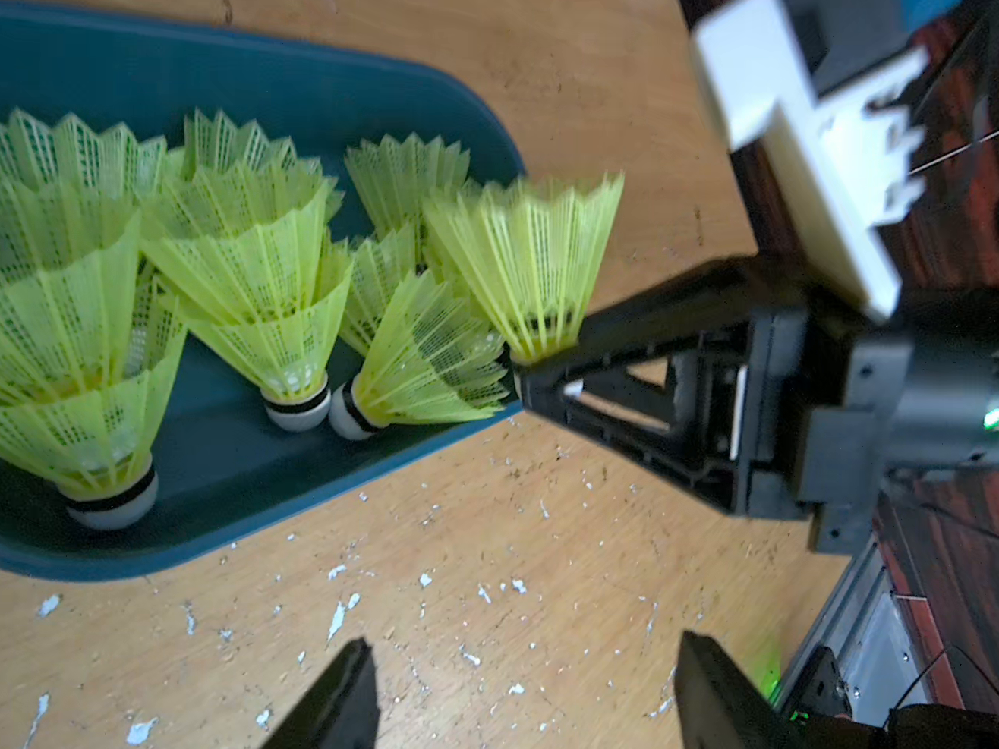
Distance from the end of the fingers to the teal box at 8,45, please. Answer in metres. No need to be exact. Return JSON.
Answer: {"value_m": 0.22}
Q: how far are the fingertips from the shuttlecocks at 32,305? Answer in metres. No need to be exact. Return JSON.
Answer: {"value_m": 0.13}
